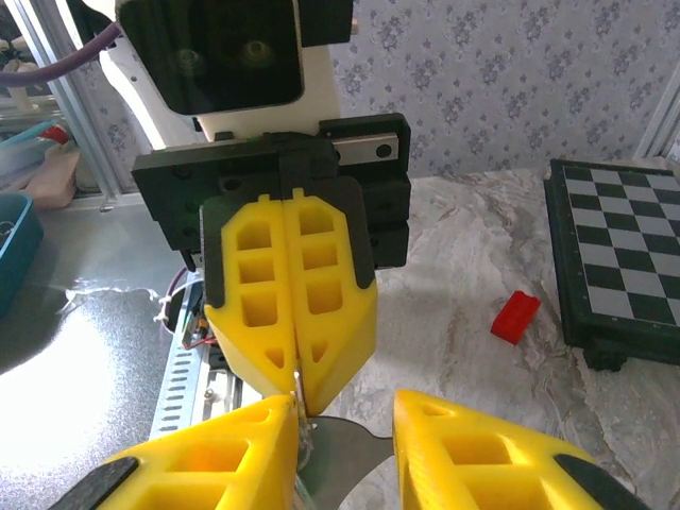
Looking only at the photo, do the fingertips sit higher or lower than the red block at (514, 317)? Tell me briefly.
In the photo, the fingertips appear lower than the red block at (514, 317).
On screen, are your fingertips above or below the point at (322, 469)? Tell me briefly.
In the 2D image, the fingertips are above the point at (322, 469).
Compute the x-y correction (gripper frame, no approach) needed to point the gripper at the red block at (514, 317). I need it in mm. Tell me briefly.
Move 197 millimetres to the right and 192 millimetres down.
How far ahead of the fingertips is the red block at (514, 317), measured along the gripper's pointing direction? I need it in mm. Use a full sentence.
To be level with the red block at (514, 317), the gripper must still advance 325 millimetres.
